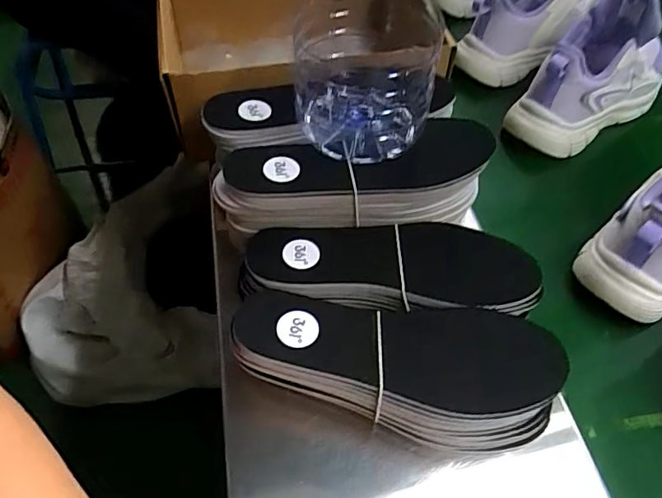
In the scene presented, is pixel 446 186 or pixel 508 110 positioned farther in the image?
pixel 508 110

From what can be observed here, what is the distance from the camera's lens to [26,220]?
1.037m

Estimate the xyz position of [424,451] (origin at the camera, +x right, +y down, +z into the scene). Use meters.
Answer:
(0.063, 0.136, 0.356)

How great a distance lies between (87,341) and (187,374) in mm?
255

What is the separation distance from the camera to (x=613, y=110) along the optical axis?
580mm

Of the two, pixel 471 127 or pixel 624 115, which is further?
pixel 624 115

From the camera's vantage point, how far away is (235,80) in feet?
1.454

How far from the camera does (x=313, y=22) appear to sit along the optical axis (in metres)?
0.386

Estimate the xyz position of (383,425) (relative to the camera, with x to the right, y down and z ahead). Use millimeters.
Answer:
(35, 117, 352)

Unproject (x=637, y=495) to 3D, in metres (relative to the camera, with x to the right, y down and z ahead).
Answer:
(0.214, 0.172, 0.371)

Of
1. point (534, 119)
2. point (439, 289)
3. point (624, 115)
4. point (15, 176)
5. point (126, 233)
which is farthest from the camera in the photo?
point (126, 233)

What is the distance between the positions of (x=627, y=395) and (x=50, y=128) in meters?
1.569

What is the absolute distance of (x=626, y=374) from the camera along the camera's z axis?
417mm

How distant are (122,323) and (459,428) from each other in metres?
0.867

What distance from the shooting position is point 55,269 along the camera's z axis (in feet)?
3.655

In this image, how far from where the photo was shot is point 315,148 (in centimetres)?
41.1

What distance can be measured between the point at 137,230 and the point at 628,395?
3.266 ft

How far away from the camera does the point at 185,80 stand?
44.3cm

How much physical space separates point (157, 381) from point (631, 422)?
0.868 m

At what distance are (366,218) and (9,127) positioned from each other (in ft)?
2.846

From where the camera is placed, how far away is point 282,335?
1.124 ft

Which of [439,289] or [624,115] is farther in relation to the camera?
[624,115]

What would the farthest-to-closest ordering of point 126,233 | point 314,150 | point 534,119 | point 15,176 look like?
point 126,233 > point 15,176 > point 534,119 > point 314,150
